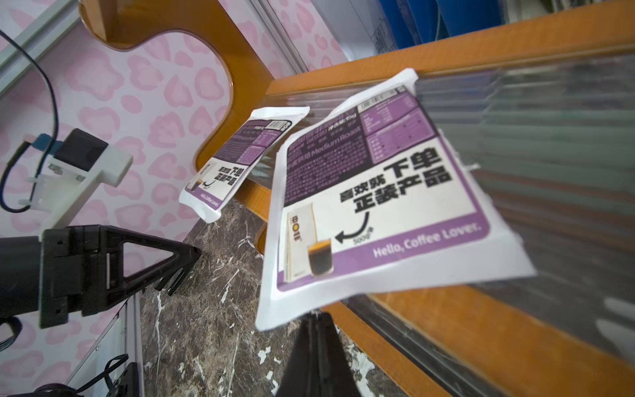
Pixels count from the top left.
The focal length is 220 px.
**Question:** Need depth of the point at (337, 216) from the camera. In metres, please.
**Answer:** around 0.104 metres

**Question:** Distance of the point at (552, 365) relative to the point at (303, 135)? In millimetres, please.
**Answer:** around 163 millimetres

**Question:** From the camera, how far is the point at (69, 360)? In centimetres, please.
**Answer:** around 53.8 centimetres

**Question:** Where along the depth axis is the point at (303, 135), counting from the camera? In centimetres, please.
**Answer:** around 17.5 centimetres

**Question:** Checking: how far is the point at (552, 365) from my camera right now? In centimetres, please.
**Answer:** around 5.4 centimetres

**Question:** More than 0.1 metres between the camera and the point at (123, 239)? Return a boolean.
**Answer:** true

